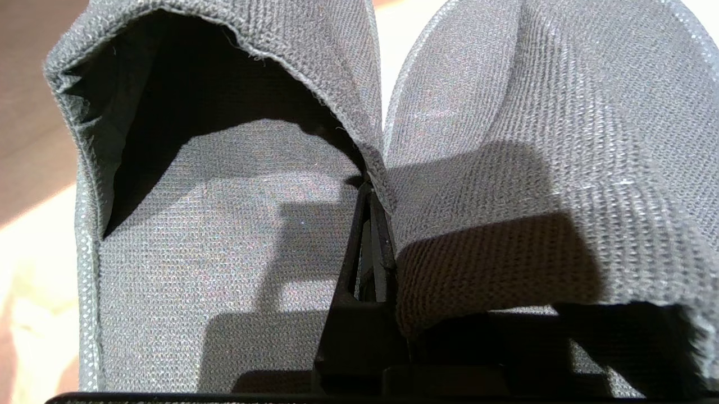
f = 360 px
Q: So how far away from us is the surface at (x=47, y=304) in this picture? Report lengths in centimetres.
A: 42.1 cm
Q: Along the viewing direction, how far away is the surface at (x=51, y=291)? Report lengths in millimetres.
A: 421 mm
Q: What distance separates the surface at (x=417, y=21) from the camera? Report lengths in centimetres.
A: 41.7 cm
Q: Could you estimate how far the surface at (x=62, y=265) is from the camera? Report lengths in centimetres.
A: 42.3 cm
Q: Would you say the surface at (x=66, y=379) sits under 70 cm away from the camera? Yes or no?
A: Yes
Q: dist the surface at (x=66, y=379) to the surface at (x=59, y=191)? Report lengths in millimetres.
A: 218 mm
